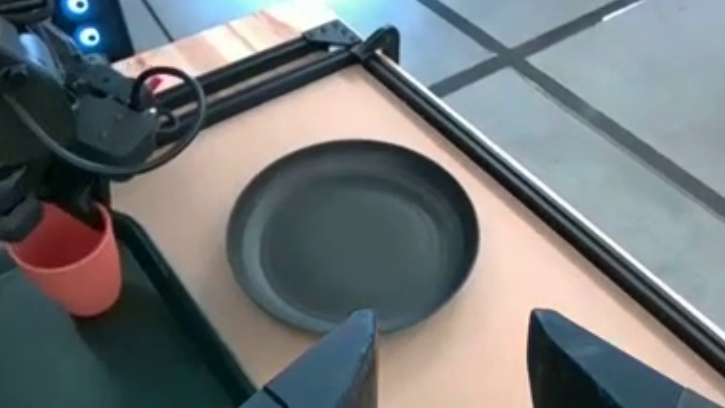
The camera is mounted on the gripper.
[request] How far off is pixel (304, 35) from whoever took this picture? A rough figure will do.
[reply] Roughly 88 centimetres from the viewpoint.
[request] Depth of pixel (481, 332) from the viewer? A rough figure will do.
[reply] Pixel (481, 332) sits about 58 centimetres away.
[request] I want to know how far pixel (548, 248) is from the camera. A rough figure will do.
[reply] The depth is 65 centimetres.
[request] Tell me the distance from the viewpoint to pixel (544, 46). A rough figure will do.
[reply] Somewhere near 244 centimetres.
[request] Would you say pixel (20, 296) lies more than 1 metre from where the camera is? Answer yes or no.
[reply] No
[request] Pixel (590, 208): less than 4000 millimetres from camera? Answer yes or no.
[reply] Yes
